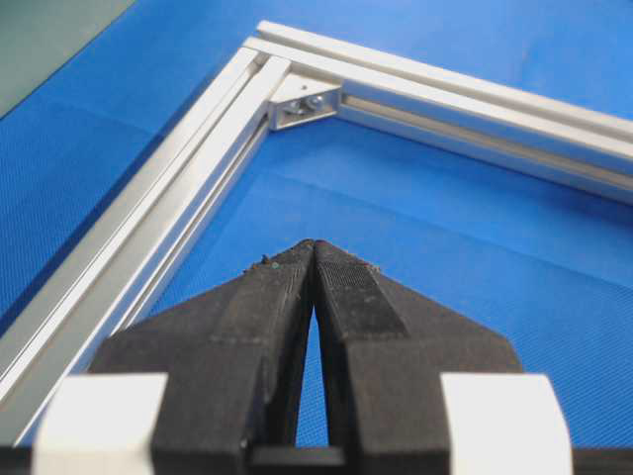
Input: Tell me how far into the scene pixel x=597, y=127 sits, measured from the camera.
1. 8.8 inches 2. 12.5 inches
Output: 2
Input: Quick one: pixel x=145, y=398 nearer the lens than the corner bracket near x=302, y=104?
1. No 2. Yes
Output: 2
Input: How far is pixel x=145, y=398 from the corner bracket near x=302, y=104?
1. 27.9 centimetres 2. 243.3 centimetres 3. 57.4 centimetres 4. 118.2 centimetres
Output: 1
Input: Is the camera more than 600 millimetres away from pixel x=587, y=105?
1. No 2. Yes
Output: 1
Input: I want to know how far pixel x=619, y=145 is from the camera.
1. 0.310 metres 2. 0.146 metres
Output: 1
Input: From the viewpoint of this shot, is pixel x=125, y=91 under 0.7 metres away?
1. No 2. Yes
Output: 2
